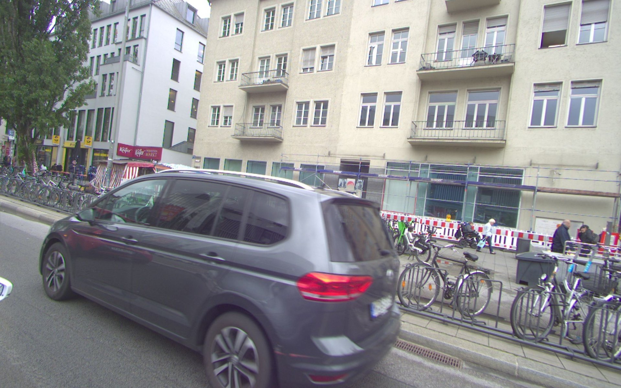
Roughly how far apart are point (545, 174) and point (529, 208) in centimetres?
178

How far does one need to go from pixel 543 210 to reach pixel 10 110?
35.8 m

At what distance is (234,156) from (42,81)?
546 inches

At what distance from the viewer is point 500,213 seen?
660 inches

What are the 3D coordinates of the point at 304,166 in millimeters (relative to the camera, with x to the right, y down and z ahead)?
(-533, -2617, 23856)

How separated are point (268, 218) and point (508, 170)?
59.4 feet

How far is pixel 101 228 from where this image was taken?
8.07 metres

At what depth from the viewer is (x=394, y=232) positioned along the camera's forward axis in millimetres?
19920

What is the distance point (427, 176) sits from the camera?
1884 centimetres

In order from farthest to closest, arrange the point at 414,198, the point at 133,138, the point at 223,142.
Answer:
1. the point at 133,138
2. the point at 223,142
3. the point at 414,198

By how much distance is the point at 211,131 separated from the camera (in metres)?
28.6

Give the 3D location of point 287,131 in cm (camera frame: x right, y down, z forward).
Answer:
(-186, -526, 2439)

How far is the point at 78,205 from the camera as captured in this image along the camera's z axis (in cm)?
951

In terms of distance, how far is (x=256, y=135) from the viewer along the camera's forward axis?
86.3ft

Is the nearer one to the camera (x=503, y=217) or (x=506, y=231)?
(x=506, y=231)

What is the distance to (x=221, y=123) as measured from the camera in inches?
1104

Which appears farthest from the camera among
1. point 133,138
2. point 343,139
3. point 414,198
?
point 133,138

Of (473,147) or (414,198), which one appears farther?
(414,198)

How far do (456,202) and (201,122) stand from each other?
2267 centimetres

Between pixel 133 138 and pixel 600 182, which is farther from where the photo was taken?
pixel 133 138

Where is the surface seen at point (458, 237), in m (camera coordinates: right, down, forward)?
(7.20, 1.64, 15.66)

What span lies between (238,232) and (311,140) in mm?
20062

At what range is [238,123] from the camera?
27.0 metres
